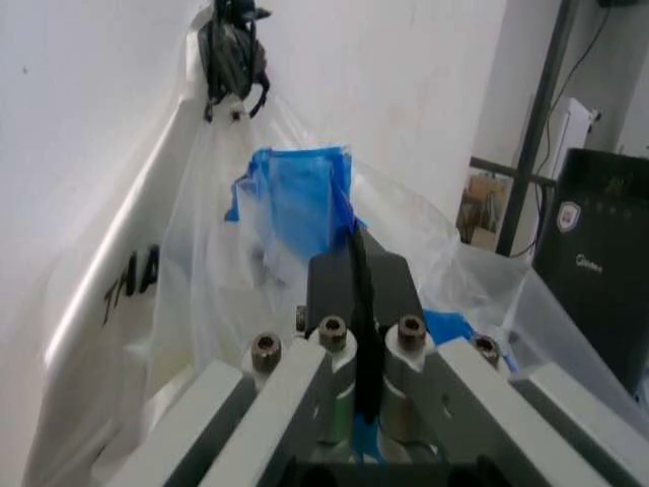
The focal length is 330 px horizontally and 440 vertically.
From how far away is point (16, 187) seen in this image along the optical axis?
0.744 ft

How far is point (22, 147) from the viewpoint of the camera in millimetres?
224

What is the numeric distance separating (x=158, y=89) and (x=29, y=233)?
123mm

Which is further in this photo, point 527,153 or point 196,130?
point 527,153

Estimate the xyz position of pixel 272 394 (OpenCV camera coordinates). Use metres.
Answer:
(-0.011, 0.023, 0.068)

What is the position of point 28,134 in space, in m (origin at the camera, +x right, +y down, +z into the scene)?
(-0.204, -0.058, 0.225)

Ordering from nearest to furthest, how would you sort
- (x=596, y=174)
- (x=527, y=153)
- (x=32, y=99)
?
1. (x=32, y=99)
2. (x=596, y=174)
3. (x=527, y=153)

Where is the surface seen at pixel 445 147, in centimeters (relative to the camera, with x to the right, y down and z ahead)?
(20.9, -12.6, 55.8)

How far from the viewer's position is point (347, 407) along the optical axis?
0.291 ft

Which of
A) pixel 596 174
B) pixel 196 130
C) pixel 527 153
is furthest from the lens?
pixel 527 153

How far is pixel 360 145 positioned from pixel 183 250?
239 mm

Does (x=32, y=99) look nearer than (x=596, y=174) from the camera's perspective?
Yes

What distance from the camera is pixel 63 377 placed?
0.228 m

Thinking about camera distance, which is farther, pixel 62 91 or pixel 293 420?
pixel 62 91

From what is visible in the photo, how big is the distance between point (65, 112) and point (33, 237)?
2.89 inches

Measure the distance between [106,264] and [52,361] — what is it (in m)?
0.056

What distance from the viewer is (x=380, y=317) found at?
92 millimetres

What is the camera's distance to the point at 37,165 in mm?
231

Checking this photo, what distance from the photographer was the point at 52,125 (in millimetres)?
231

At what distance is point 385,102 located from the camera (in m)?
0.439

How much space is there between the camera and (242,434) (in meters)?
0.061

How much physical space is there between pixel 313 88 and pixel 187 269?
0.196m
